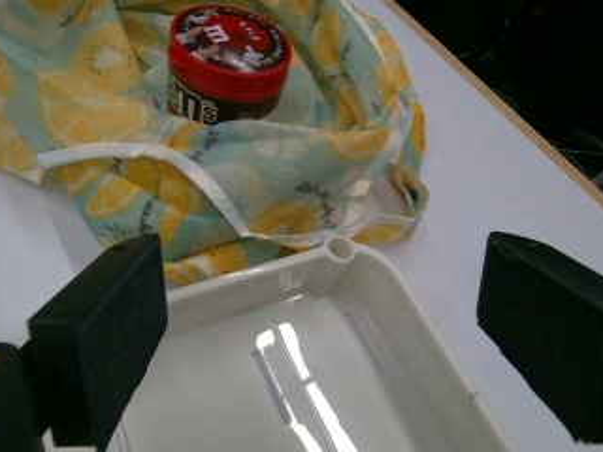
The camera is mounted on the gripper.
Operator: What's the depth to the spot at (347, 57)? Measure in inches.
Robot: 10.8 inches
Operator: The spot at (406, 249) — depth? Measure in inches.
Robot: 10.4 inches
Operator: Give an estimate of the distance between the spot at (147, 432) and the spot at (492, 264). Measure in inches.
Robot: 5.8 inches
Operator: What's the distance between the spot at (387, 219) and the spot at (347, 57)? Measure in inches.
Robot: 4.8 inches
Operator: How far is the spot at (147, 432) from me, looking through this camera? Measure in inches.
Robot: 6.4 inches
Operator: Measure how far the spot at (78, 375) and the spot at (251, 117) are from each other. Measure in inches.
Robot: 7.0 inches
